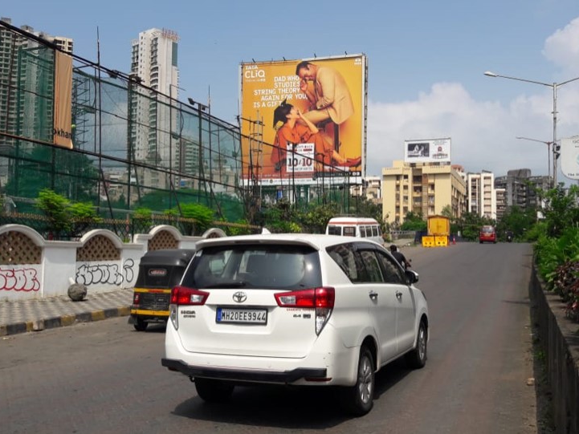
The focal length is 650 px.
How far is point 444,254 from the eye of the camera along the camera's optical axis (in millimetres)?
41941

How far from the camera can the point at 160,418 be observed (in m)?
5.83

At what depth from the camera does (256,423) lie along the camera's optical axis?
5705 mm

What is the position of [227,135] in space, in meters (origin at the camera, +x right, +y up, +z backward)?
(-3.14, 4.12, -32.95)

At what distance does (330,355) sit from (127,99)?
20408 mm

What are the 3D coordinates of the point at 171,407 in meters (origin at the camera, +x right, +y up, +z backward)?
(-1.13, -1.83, -6.21)

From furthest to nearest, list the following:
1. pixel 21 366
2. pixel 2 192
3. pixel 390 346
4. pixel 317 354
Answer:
1. pixel 2 192
2. pixel 21 366
3. pixel 390 346
4. pixel 317 354

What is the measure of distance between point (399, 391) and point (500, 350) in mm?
3663

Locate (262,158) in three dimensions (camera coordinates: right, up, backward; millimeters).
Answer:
(-1911, 4215, -46775)

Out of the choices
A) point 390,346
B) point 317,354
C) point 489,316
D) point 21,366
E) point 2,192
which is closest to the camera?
point 317,354

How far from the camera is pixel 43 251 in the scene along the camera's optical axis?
16.3m

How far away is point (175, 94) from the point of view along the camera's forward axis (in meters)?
53.1

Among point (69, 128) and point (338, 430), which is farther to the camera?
point (69, 128)

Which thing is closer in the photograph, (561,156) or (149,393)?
(149,393)

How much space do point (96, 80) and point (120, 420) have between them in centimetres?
1854

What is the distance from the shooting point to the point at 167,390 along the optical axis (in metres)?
6.99

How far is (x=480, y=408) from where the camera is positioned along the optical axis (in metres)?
6.49

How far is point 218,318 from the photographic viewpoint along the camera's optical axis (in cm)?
571

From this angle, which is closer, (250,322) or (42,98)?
(250,322)

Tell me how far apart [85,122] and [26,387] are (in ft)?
54.4

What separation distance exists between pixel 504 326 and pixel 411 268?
17441 millimetres

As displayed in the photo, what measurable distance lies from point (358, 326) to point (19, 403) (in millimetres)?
3457

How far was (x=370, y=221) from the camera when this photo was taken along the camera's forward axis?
1424 inches
